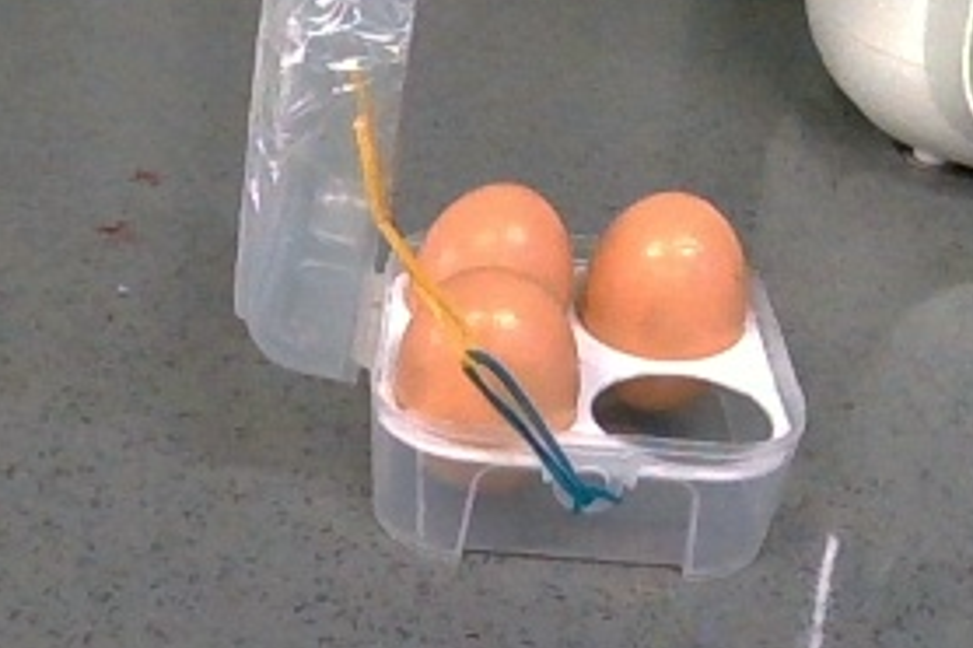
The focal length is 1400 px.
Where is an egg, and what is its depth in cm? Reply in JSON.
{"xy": [502, 222], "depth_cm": 34.7}
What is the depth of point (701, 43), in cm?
67.3
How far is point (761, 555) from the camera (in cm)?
33.2
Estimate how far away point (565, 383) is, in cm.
31.0
